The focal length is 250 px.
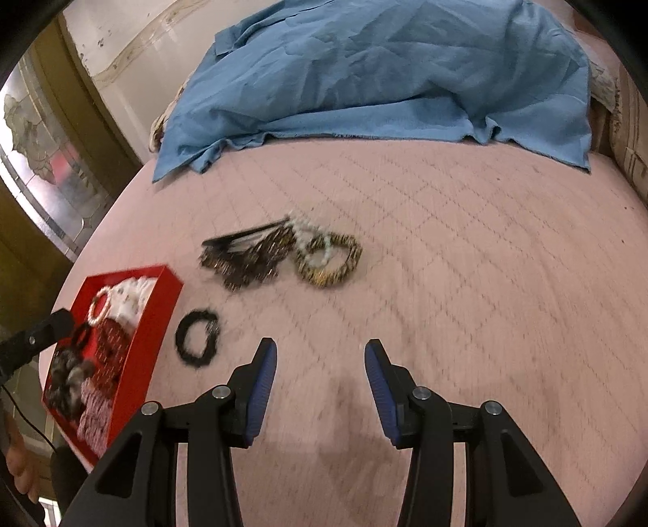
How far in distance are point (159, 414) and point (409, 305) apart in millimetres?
171

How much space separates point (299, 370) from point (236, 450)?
0.261 ft

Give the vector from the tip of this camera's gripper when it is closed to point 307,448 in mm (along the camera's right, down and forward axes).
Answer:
(-9, 74, 7)

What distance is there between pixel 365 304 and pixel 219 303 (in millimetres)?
137

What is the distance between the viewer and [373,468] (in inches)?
4.70

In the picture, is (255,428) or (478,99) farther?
(478,99)

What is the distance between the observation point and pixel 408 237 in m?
0.216

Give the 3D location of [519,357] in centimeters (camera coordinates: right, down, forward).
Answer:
(14.4, 5.6, 13.0)

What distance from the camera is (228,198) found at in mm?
336

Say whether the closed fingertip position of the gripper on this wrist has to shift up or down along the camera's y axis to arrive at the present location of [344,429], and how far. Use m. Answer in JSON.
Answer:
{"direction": "down", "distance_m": 0.060}

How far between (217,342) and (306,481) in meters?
0.136

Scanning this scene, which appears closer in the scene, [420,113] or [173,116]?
[420,113]

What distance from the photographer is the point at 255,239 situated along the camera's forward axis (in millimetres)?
216

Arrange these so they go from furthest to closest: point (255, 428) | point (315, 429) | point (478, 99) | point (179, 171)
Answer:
point (179, 171)
point (478, 99)
point (315, 429)
point (255, 428)

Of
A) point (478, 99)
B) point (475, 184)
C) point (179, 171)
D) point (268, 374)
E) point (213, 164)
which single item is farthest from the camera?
point (179, 171)

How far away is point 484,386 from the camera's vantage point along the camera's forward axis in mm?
130

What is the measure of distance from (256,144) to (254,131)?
53 millimetres

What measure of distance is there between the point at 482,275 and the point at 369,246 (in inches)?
4.11

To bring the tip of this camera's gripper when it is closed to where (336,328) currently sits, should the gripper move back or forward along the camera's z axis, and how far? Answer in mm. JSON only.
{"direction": "forward", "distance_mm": 55}

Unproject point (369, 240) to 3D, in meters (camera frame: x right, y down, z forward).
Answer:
(0.046, -0.037, 0.225)

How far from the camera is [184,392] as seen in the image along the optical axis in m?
0.177

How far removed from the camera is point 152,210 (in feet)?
1.330

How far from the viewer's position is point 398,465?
117 mm

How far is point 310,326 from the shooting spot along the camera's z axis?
7.51 inches

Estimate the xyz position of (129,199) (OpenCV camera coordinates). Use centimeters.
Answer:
(-53.0, -22.4, 51.5)

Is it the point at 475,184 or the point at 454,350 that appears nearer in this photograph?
the point at 454,350

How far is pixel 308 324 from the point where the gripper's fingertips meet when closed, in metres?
0.064
